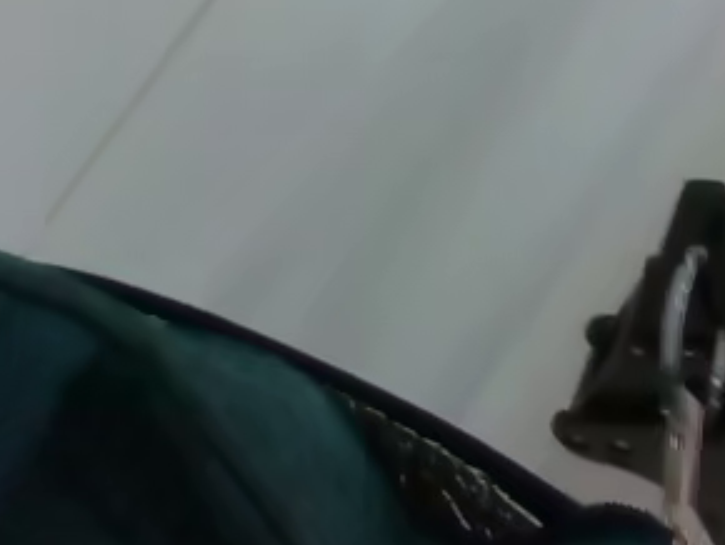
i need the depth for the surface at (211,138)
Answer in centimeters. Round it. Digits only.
73

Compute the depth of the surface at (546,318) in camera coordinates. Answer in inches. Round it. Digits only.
52

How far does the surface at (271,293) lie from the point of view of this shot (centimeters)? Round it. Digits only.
88

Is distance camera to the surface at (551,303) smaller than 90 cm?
no

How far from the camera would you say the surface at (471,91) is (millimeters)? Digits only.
934

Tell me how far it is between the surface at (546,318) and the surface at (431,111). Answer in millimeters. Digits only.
465

